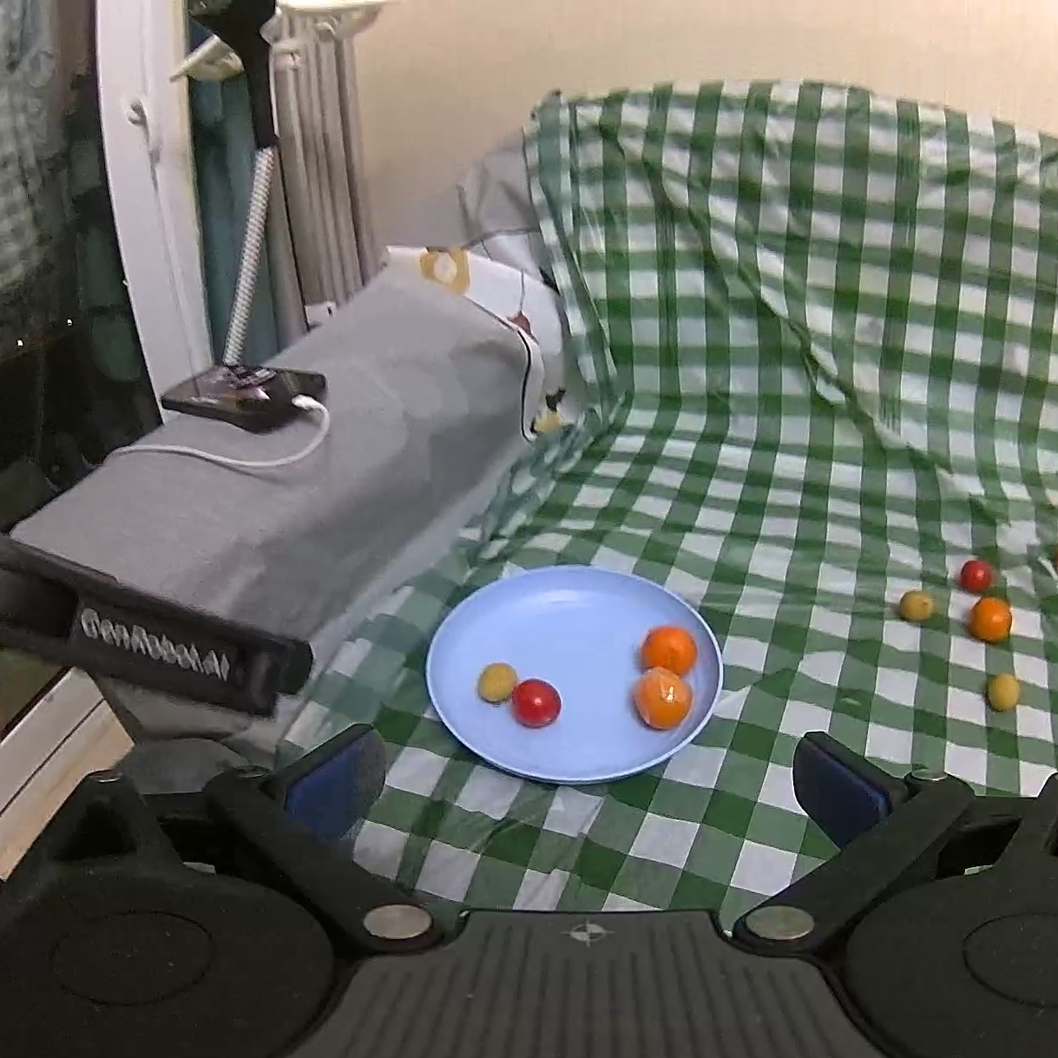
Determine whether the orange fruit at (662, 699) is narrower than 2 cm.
No

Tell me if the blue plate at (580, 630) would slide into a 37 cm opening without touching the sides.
Yes

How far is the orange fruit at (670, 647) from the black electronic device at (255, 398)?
Roughly 35.5 cm

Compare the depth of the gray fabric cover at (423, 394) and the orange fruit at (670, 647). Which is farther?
The gray fabric cover

